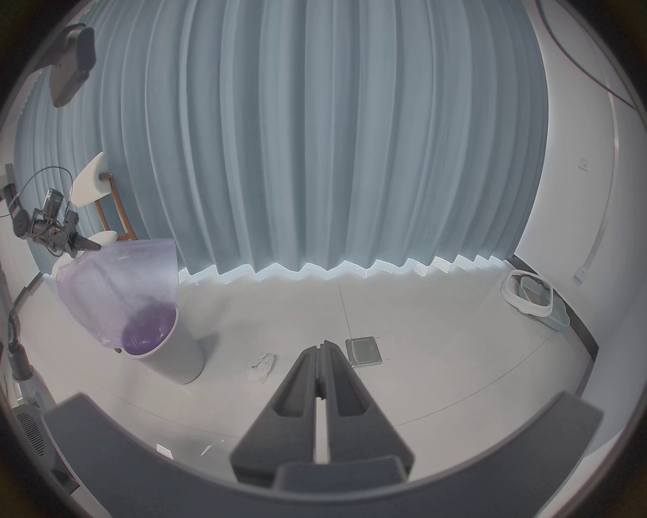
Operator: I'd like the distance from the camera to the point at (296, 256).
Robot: 870 mm
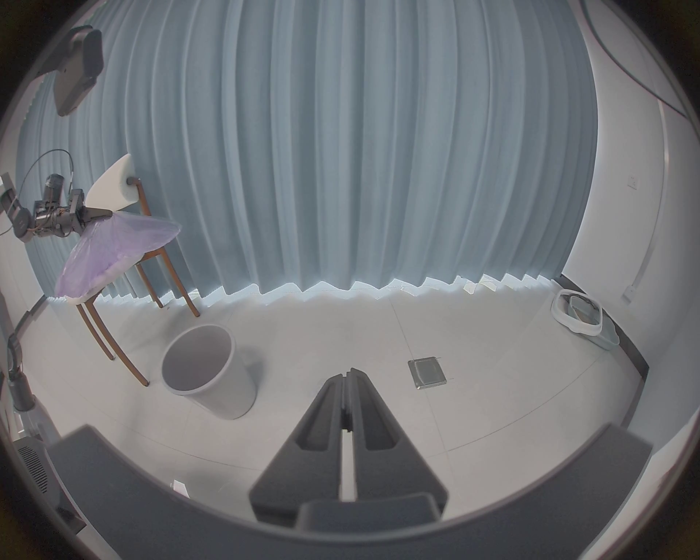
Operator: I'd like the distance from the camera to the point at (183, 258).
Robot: 768 mm
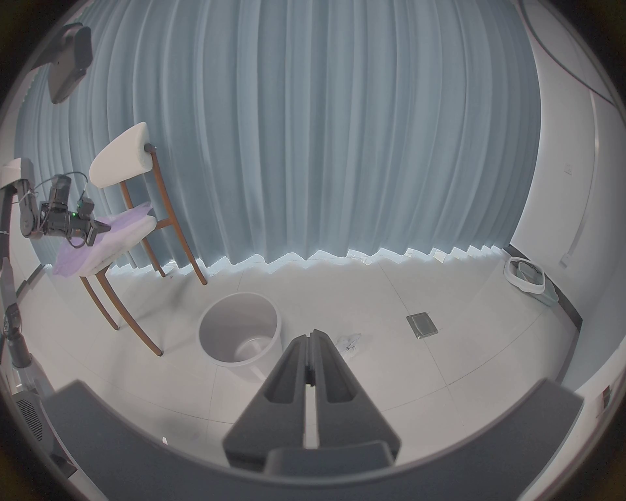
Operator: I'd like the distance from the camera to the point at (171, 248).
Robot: 786 mm
